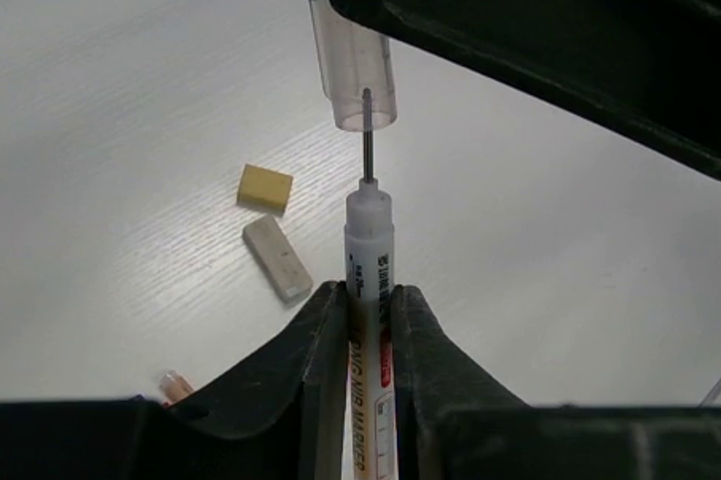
Side to side, the width of the beige eraser at (264, 186) is about 3.2 cm.
From the camera's viewpoint, the farther of the beige eraser at (264, 186) and the cap is the beige eraser.
Relative to the camera, the white eraser at (277, 258) sits at a depth of 38.5 cm.
